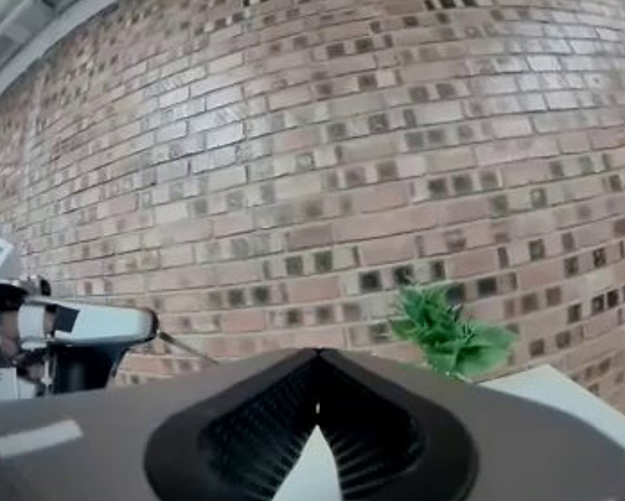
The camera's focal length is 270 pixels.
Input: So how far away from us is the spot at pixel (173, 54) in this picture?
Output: 70.4 centimetres
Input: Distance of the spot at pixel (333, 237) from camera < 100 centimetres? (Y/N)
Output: Y
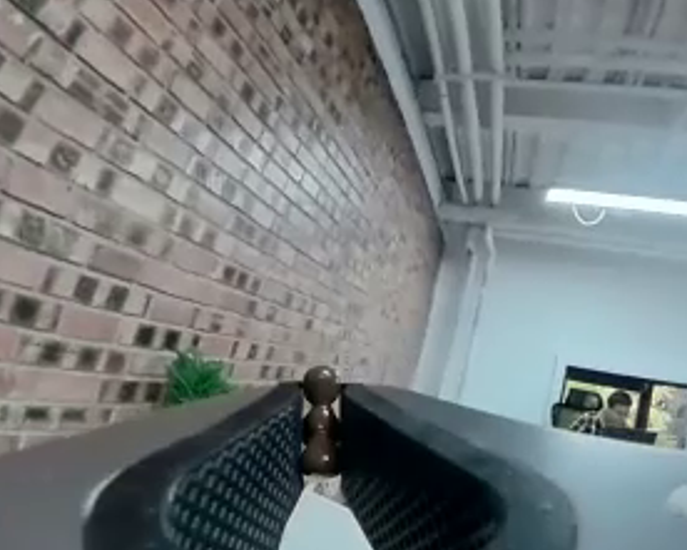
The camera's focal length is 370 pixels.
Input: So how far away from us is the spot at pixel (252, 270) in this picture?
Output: 99.6 centimetres
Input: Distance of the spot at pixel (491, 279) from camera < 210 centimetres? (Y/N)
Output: N
